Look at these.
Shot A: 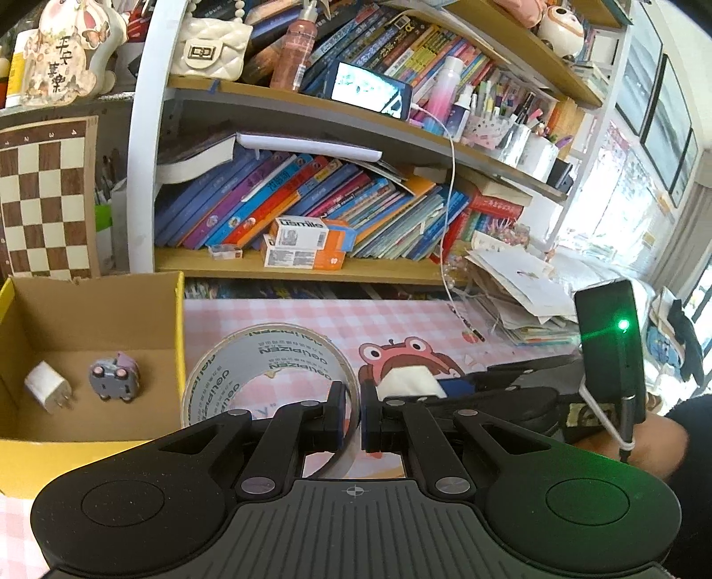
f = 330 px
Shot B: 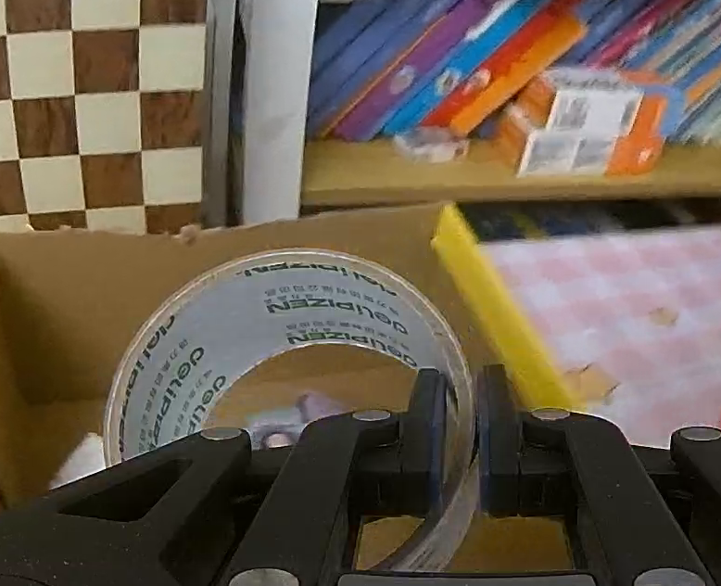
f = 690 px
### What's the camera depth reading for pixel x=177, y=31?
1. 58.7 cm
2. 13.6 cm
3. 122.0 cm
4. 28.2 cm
4

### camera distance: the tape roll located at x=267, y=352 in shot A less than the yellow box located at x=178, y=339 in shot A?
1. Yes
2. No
1

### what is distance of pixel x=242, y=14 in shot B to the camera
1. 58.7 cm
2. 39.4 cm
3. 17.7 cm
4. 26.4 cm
2

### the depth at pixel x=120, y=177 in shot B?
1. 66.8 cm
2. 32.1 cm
2

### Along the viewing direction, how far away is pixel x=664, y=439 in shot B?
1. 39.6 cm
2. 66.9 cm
1

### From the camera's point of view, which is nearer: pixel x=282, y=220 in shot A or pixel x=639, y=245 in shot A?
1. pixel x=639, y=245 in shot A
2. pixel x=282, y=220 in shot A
2

